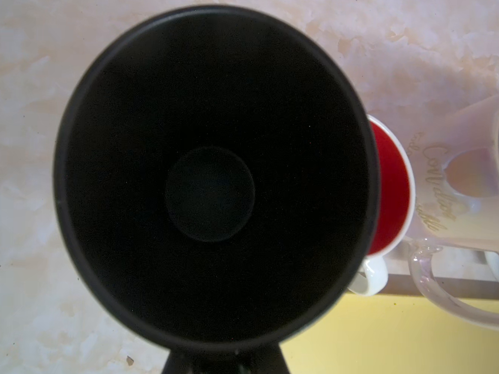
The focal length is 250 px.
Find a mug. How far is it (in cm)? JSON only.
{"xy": [401, 219], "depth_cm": 15.0}
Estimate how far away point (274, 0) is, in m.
0.260
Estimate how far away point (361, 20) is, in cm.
27.1
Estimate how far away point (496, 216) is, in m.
0.123
